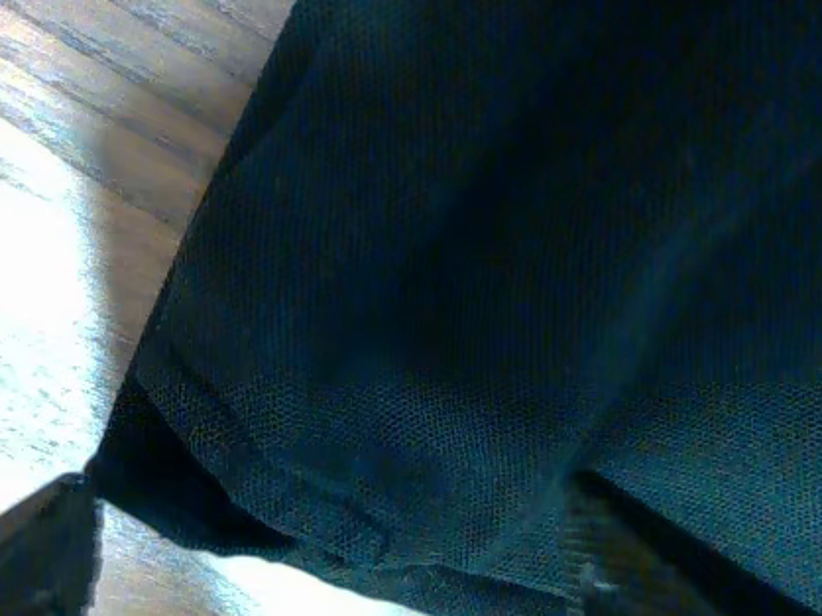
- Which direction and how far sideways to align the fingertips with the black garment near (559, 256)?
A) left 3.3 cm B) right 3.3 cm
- B
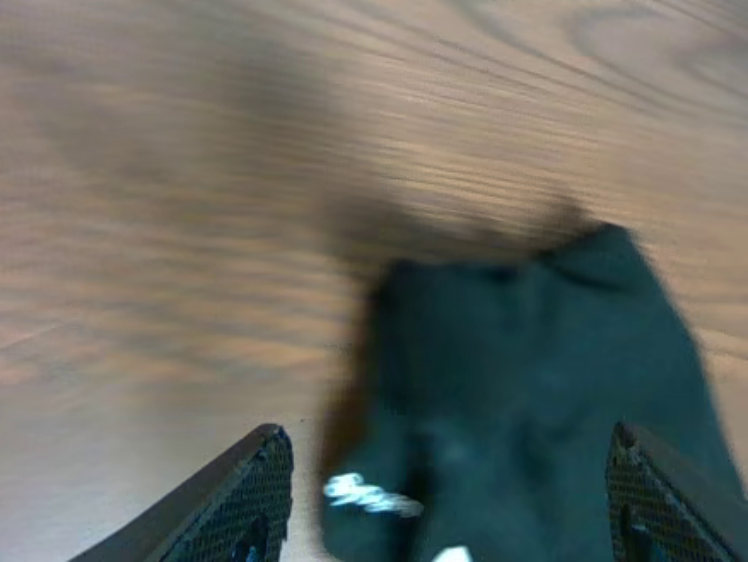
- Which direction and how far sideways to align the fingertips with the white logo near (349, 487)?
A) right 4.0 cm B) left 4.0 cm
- B
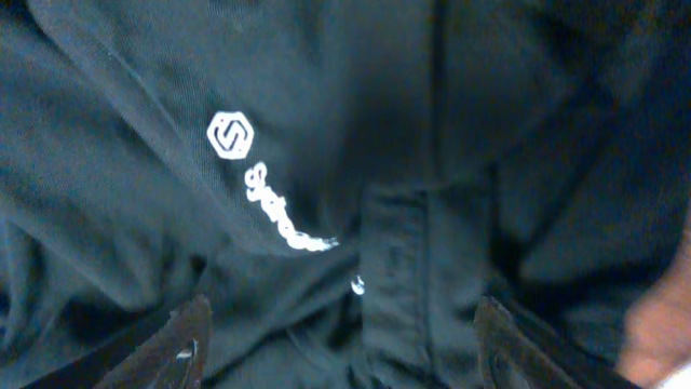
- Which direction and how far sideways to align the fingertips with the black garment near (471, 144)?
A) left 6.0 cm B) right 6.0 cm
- B
